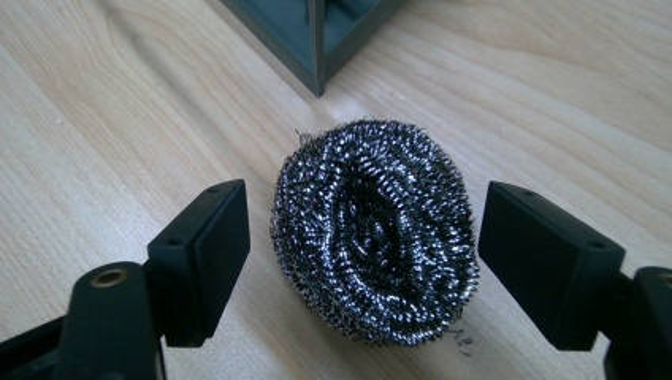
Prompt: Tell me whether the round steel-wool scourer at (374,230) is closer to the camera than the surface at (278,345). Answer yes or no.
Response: Yes

